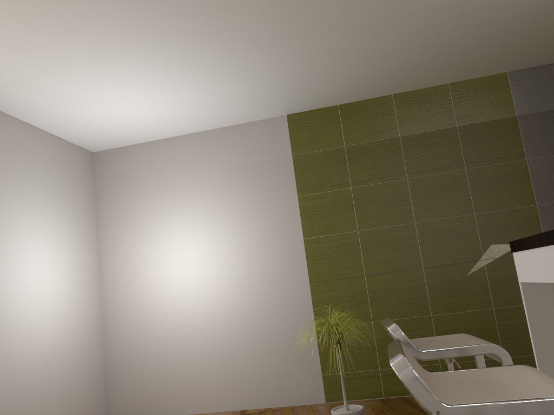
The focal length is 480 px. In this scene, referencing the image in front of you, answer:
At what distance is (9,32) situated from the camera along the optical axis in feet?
9.41

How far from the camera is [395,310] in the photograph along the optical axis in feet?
14.1

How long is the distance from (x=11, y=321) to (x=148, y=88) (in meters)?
2.09

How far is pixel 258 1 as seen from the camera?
9.44 ft

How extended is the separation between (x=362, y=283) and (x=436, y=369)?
3.15 feet

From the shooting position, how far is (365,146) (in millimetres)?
4582

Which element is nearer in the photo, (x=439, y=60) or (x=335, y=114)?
(x=439, y=60)

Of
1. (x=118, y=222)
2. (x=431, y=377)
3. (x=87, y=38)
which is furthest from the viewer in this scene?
(x=118, y=222)

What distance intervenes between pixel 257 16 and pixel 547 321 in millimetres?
2356

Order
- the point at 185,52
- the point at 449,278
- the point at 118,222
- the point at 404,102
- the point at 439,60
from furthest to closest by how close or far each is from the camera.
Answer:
the point at 118,222 → the point at 404,102 → the point at 449,278 → the point at 439,60 → the point at 185,52

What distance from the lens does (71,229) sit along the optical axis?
4572 millimetres

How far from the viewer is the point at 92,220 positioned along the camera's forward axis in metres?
4.96

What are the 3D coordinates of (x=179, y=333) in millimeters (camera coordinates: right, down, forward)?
(-948, 1228, 4684)

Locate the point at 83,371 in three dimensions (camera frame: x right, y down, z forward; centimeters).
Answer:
(-178, 151, 442)

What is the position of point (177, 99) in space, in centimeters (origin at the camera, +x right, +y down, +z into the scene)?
(-85, -92, 411)

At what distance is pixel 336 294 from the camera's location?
4.44m

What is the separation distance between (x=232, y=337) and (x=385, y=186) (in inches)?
80.0

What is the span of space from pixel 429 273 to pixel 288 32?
7.98 ft

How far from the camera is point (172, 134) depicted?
4942mm

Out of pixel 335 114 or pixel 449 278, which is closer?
pixel 449 278

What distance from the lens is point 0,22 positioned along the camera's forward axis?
277 cm

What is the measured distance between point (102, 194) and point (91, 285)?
969 millimetres
